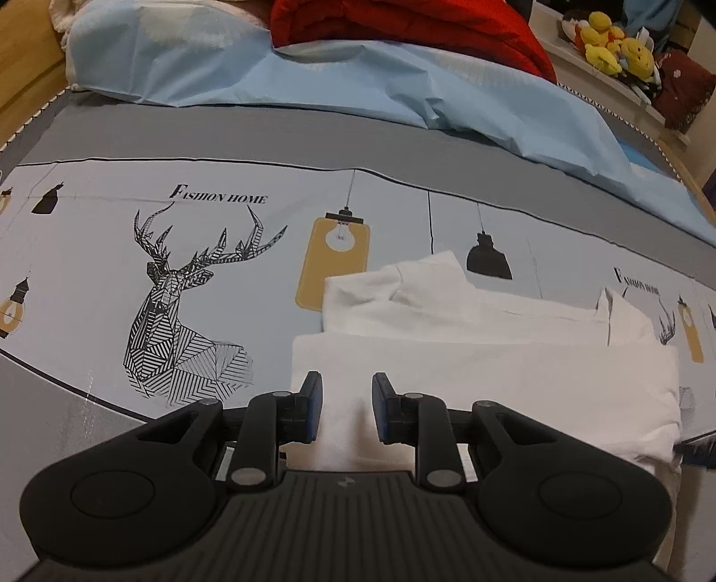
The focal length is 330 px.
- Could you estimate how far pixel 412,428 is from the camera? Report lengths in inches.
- roughly 3.9in
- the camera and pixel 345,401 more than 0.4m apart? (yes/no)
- no
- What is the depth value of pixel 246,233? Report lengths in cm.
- roughly 32.9cm
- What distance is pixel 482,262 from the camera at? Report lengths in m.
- roughly 0.348m
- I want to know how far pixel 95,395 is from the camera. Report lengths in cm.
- roughly 22.4cm
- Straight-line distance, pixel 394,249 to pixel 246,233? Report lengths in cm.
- roughly 15.3cm
